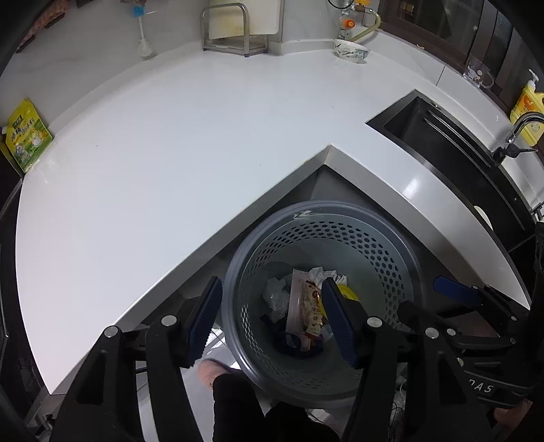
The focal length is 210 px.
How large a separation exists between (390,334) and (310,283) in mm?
356

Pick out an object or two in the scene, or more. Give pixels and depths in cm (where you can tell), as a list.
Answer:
- snack wrapper [306,306]: 39.9 cm
- bowl [352,51]
- white L-shaped counter [169,169]: 20.4 cm
- black sink [442,143]: 42.8 cm
- yellow bottle [528,105]
- grey perforated bin [306,208]: 26.4 cm

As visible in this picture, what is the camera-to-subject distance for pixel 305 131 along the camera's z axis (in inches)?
9.61

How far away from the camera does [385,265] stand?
29.2cm

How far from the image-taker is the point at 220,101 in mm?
275

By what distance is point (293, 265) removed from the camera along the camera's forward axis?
41.9cm

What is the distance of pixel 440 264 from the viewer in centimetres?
21.1

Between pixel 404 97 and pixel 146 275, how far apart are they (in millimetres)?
603

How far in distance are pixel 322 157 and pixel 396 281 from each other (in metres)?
0.215

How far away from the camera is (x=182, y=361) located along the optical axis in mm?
60

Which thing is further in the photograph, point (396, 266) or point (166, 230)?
point (396, 266)

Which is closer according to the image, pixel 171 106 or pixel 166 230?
pixel 166 230

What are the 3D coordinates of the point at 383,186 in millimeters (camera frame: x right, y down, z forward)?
(131, -49, 217)

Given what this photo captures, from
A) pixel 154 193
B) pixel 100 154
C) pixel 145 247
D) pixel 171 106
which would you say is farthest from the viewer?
pixel 171 106

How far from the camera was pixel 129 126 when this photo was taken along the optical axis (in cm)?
25.1

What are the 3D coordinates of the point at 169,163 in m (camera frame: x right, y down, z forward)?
(-0.117, -0.074, 0.210)

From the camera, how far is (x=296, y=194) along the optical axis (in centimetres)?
28.7

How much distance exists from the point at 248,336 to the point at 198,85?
16.85 inches
